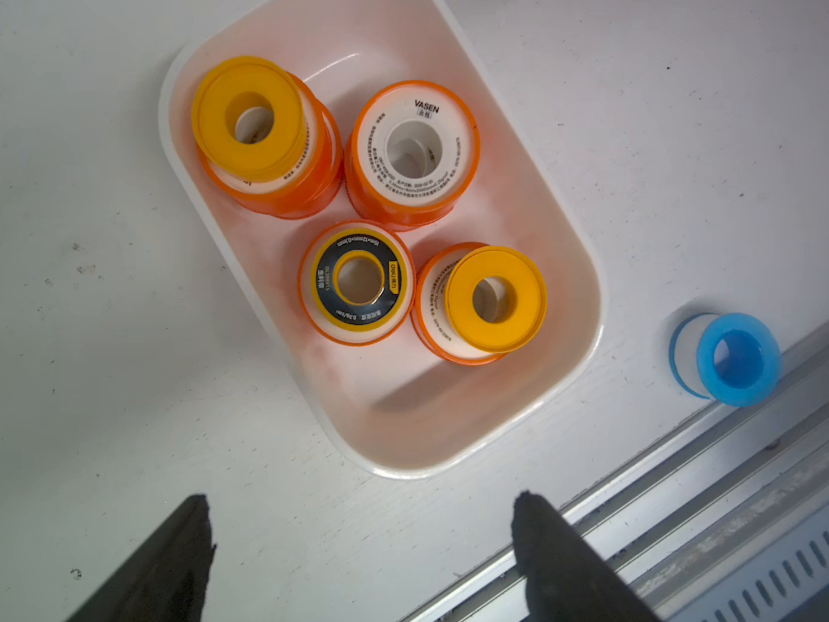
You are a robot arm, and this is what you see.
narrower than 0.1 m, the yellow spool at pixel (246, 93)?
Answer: Yep.
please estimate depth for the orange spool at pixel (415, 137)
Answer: About 23.0 cm.
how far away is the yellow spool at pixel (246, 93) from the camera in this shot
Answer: About 20.5 cm.
